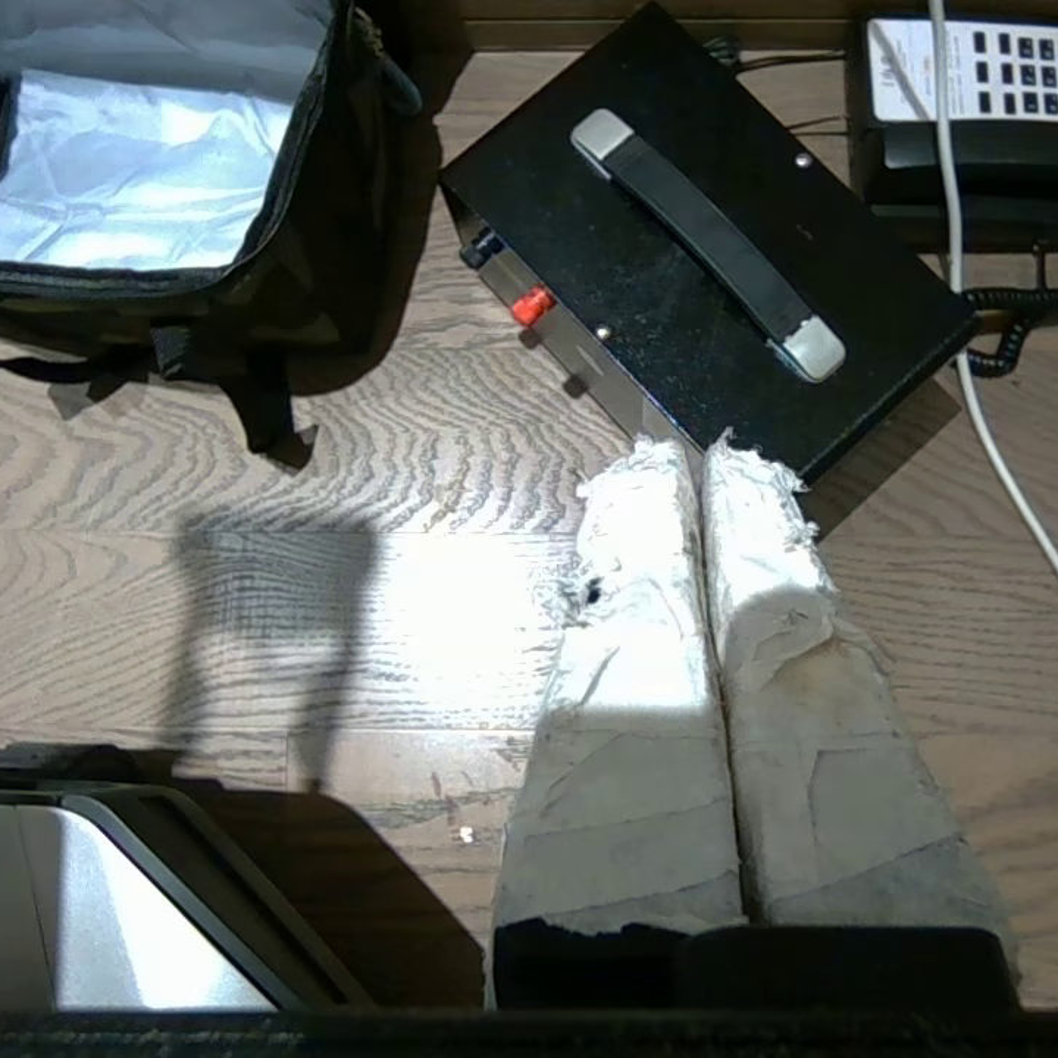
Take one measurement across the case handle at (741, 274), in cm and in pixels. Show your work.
Physical size ~ 20.2 cm
Endpoints: (588, 118), (835, 369)
Size in the image = sqrt((835 - 588)**2 + (369 - 118)**2) = 352 px
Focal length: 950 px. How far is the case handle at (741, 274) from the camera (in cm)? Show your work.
Distance from the camera = focal length * physical size / size in the image = 950 * 20.2 / 352 = 54.5 cm
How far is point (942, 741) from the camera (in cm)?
62.8
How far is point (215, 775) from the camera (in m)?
0.629
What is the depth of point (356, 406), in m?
0.674
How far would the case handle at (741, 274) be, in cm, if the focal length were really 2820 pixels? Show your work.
Distance from the camera = focal length * physical size / size in the image = 2820 * 20.2 / 352 = 161.8 cm
